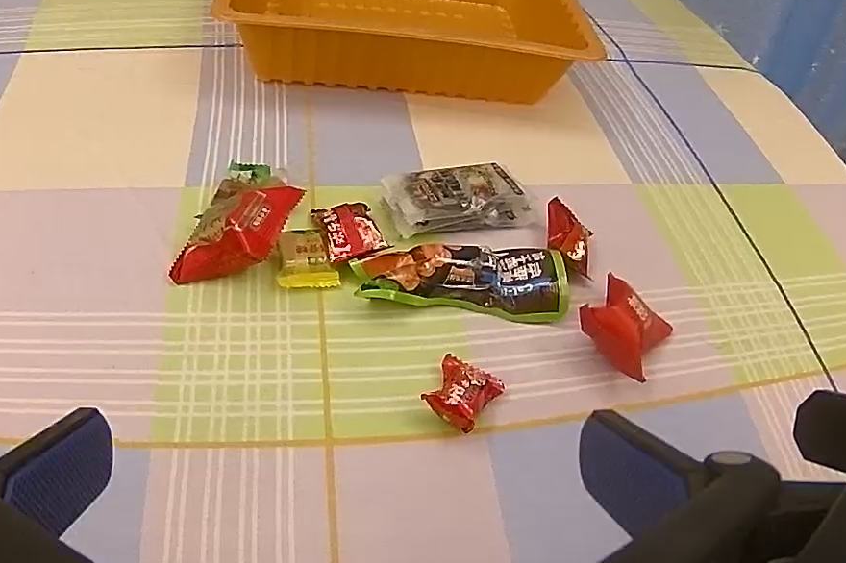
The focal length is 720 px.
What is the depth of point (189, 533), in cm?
26.5
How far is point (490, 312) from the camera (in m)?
0.364
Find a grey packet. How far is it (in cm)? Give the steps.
Position in the image: (458, 199)
Endpoints: (388, 206), (525, 191)
Size in the image = √((525 − 388)² + (206 − 191)²) = 138 px
Actual size ≈ 8.1 cm
Distance from the camera = focal length × actual size / size in the image = 720 × 8.1 / 138 = 42.3 cm
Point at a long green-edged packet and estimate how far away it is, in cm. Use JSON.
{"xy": [465, 280], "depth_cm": 35.7}
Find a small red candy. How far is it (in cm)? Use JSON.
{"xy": [461, 392], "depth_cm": 30.8}
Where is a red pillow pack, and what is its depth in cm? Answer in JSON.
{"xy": [625, 323], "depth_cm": 32.5}
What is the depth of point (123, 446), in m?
0.291
